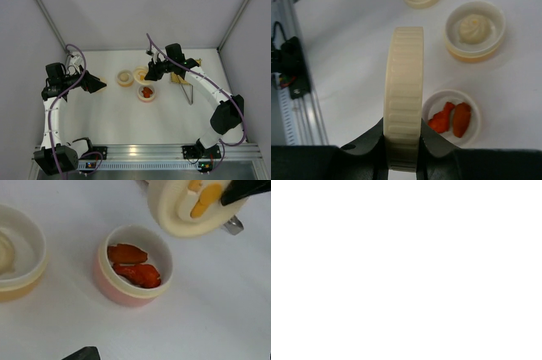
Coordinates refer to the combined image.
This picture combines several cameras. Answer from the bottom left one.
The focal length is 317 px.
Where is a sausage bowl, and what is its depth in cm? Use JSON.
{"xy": [116, 291], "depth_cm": 43.8}
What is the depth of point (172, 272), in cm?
47.2
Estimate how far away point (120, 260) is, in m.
0.468
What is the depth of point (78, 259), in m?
0.465
